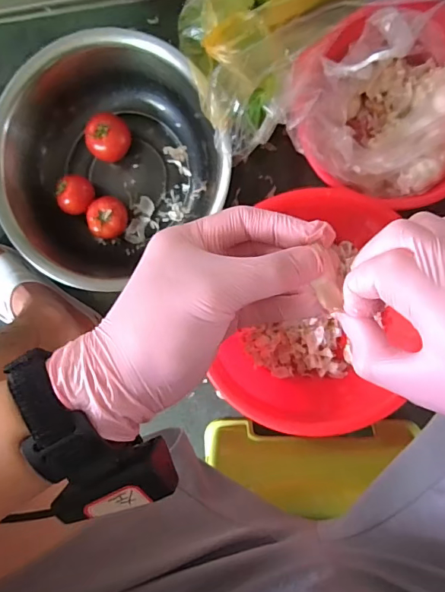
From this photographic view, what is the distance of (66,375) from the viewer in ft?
0.711

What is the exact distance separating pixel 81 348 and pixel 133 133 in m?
0.638

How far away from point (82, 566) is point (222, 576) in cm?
11.5

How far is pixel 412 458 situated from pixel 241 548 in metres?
0.186

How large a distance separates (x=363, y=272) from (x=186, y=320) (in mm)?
87

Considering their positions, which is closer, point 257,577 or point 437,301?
point 437,301

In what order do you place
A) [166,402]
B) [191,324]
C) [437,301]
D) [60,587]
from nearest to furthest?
[437,301] < [191,324] < [166,402] < [60,587]

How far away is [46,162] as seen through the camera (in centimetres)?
75.1

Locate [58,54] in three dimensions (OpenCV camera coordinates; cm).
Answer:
(-24.4, -35.8, 68.6)

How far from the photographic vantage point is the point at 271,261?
0.737 ft

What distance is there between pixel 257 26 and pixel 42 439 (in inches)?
21.43

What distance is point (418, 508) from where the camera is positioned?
1.284ft

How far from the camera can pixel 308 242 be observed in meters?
0.242

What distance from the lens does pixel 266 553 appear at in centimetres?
38.5

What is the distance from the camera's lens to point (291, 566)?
365 mm

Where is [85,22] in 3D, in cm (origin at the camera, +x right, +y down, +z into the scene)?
(-24.4, -48.3, 82.2)

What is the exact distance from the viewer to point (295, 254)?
0.235 m

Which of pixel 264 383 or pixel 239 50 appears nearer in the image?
pixel 239 50

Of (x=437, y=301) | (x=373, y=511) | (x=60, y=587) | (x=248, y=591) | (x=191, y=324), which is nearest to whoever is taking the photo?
(x=437, y=301)

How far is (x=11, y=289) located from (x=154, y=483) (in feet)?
1.926

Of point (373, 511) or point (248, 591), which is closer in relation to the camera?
point (248, 591)

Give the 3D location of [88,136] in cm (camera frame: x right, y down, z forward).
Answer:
(-21.5, -25.4, 73.2)

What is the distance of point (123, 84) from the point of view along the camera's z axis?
2.421ft
